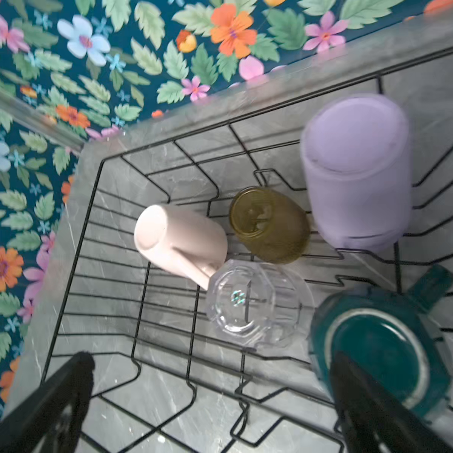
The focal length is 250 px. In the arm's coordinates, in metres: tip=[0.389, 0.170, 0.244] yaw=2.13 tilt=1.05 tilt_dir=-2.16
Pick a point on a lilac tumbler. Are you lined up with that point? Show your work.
Lilac tumbler: at (355, 137)
Going straight down, the gripper lands at: (332, 352)
Offset right in the image: about 0.068 m
Offset up in the image: about 0.114 m
Image right, in the arm's axes = (cos(yaw), sin(yaw)) = (cos(2.13), sin(2.13)) = (-0.531, 0.848)
Image up, in the arm's axes = (-sin(yaw), cos(yaw)) = (-0.848, -0.531)
Move = offset right * image right + offset up * image up = 0.068 * (-0.531, 0.848) + 0.114 * (-0.848, -0.531) = (-0.133, -0.003) m
Goal = tip + move = (0.389, 0.170) + (-0.133, -0.003) = (0.256, 0.167) m
Length of the move = sqrt((-0.133)^2 + (-0.003)^2) = 0.133 m
Lined up (within 0.02 m)? 0.133 >= 0.02, so no
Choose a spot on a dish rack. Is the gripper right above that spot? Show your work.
Dish rack: at (147, 310)
Going straight down, the gripper lands at: (332, 352)
Offset right in the image: about -0.275 m
Offset up in the image: about 0.059 m
Image right, in the arm's axes = (cos(yaw), sin(yaw)) = (cos(2.13), sin(2.13)) = (-0.531, 0.848)
Image up, in the arm's axes = (-sin(yaw), cos(yaw)) = (-0.848, -0.531)
Move = offset right * image right + offset up * image up = -0.275 * (-0.531, 0.848) + 0.059 * (-0.848, -0.531) = (0.096, -0.265) m
Goal = tip + move = (0.389, 0.170) + (0.096, -0.265) = (0.485, -0.095) m
Length of the move = sqrt(0.096^2 + (-0.265)^2) = 0.282 m
Lined up (within 0.02 m)? 0.282 >= 0.02, so no
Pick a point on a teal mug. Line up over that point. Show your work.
Teal mug: at (373, 323)
Going straight down, the gripper lands at: (332, 352)
Offset right in the image: about 0.051 m
Offset up in the image: about 0.015 m
Image right, in the arm's axes = (cos(yaw), sin(yaw)) = (cos(2.13), sin(2.13)) = (-0.531, 0.848)
Image up, in the arm's axes = (-sin(yaw), cos(yaw)) = (-0.848, -0.531)
Move = offset right * image right + offset up * image up = 0.051 * (-0.531, 0.848) + 0.015 * (-0.848, -0.531) = (-0.040, 0.035) m
Goal = tip + move = (0.389, 0.170) + (-0.040, 0.035) = (0.349, 0.205) m
Length of the move = sqrt((-0.040)^2 + 0.035^2) = 0.053 m
Lined up before the move (within 0.02 m)? 0.053 >= 0.02, so no
